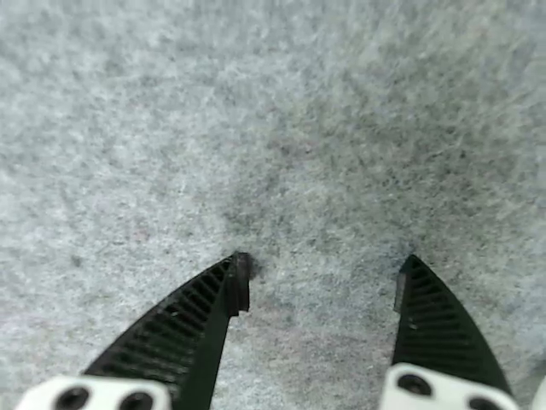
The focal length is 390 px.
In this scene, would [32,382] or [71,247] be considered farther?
[32,382]

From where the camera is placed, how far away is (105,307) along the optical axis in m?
0.129

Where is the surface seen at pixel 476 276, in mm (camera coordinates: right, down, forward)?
(67, 24, 122)

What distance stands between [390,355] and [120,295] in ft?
0.315

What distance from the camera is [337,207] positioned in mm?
110

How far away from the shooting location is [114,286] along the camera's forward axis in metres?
0.125

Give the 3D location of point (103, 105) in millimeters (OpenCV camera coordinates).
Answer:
(-40, -24, 97)

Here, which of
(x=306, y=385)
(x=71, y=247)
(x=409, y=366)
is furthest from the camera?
(x=306, y=385)

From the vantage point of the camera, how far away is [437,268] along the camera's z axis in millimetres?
120

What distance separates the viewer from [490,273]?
4.77 inches

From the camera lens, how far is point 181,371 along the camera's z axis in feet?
0.261

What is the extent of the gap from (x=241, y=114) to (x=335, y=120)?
0.024 meters

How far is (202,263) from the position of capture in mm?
121

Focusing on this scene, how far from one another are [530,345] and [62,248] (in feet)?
0.526

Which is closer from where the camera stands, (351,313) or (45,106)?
(45,106)

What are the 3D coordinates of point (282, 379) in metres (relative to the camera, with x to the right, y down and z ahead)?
(0.008, 0.068, 0.147)

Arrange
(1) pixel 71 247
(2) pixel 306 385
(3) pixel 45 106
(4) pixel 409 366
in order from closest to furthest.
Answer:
(4) pixel 409 366 < (3) pixel 45 106 < (1) pixel 71 247 < (2) pixel 306 385

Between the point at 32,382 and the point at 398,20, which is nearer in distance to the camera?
the point at 398,20

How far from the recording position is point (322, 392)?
150 millimetres

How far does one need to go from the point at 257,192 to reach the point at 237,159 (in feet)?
0.037

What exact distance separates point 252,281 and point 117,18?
8.2 cm

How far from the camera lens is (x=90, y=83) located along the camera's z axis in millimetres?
95

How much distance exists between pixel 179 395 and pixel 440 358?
5.4cm
